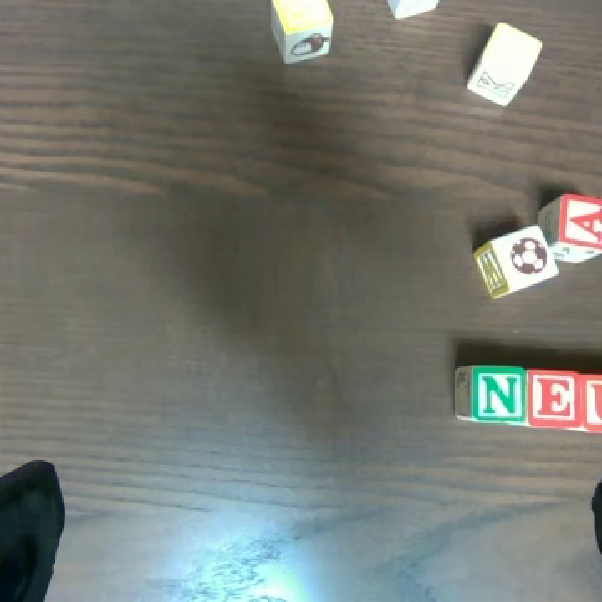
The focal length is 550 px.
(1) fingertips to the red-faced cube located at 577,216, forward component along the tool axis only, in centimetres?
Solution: 22.5 cm
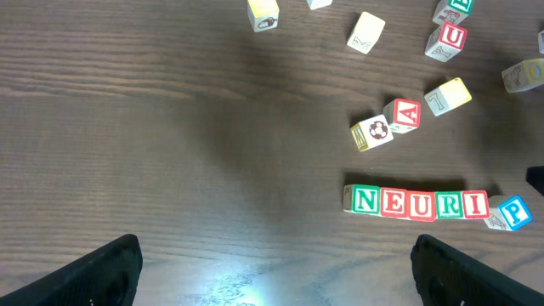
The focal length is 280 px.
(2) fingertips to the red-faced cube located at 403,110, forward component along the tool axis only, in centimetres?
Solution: 22.5 cm
